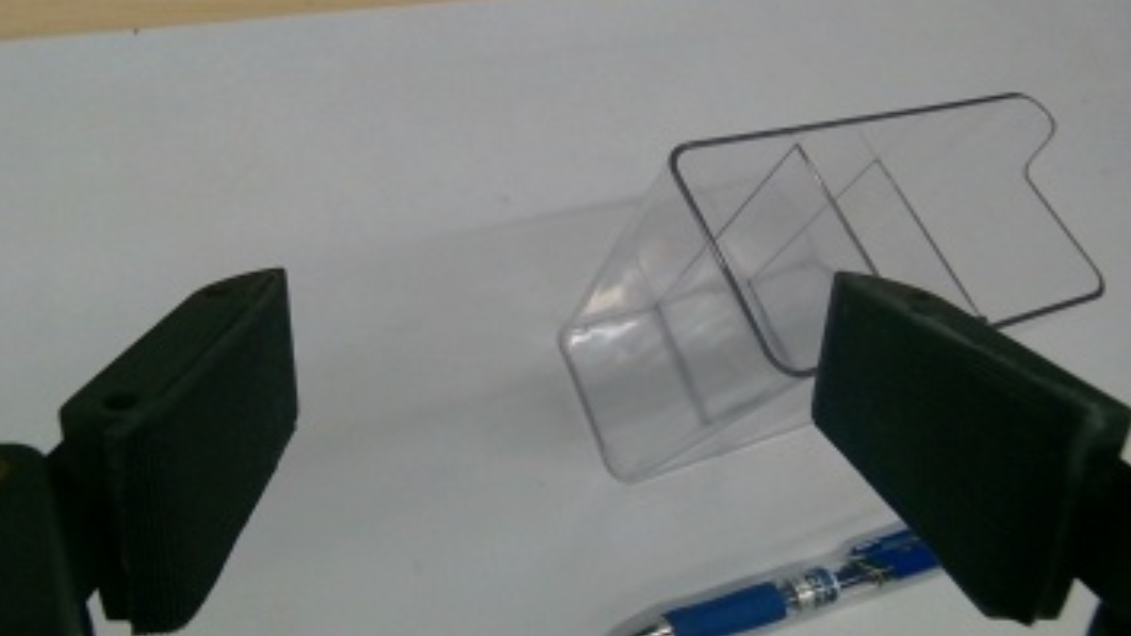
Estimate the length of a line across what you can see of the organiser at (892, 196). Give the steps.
Physical size: about 15.2 cm
Edges: (564, 348), (1034, 182)
Apparent size = sqrt((1034 - 564)^2 + (348 - 182)^2) = 498 px
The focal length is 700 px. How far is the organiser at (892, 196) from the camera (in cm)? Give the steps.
Distance = focal length * physical size / apparent size = 700 * 15.2 / 498 = 21.4 cm
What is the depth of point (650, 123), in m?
0.30
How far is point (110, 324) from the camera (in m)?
0.22
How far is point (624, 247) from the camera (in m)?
0.19
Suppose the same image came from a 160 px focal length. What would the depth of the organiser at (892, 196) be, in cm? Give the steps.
Distance = focal length * physical size / apparent size = 160 * 15.2 / 498 = 4.9 cm
